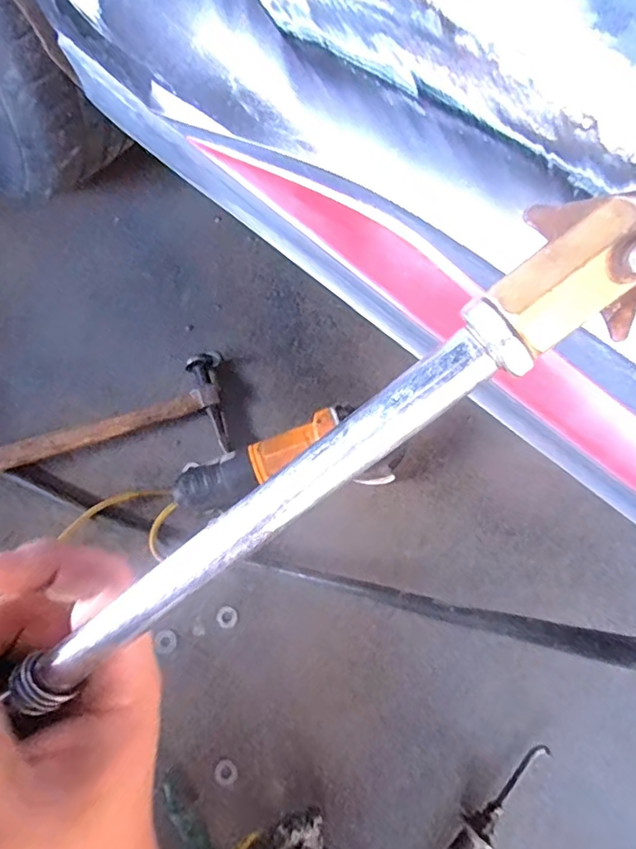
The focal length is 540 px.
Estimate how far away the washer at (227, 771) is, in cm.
58.9
